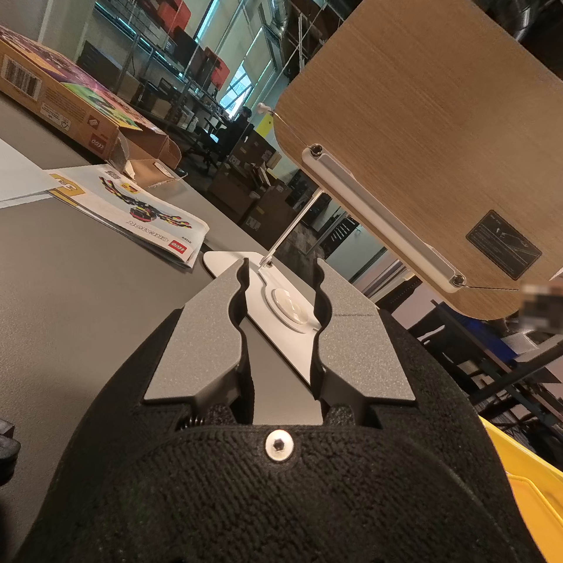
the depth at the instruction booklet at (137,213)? Roughly 24.3 cm.
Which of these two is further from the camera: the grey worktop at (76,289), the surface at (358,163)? The surface at (358,163).
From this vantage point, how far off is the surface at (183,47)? Roughly 317.7 cm.
